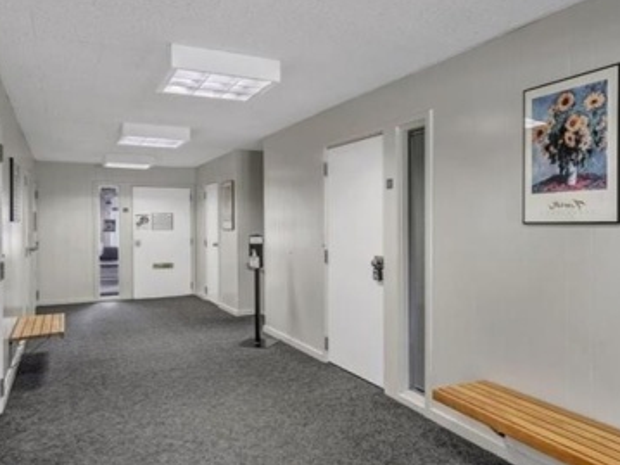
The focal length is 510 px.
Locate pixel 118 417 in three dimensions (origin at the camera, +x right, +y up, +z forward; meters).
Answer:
(-1.26, -1.24, 3.69)

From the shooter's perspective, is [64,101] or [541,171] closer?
[541,171]

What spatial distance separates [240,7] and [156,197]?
7092 mm

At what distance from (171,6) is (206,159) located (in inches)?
233

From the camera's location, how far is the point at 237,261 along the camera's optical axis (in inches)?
287

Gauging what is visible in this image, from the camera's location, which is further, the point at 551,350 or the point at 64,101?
the point at 64,101

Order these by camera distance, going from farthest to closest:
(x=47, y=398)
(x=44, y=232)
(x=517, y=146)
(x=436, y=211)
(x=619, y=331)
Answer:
(x=44, y=232) > (x=47, y=398) > (x=436, y=211) > (x=517, y=146) > (x=619, y=331)

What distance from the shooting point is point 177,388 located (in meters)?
4.28

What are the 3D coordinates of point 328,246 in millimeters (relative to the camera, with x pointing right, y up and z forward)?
(204, -117, 4770)

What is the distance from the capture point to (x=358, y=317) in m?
4.36

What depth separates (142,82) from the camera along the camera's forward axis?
376cm

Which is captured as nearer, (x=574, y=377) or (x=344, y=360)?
(x=574, y=377)

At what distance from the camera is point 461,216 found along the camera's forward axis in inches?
122

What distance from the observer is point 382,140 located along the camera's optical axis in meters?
3.88

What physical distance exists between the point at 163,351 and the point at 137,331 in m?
1.18

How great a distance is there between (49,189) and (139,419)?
20.3 ft

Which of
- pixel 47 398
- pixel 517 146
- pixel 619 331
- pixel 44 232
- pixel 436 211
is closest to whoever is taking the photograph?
pixel 619 331

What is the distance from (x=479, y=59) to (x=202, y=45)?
1607 mm

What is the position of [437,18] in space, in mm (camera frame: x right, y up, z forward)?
(661, 1096, 2523)

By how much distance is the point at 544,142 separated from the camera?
249 centimetres

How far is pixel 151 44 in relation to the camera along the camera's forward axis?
2.96 meters

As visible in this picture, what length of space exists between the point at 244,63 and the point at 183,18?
586mm

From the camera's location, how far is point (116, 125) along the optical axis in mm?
5445
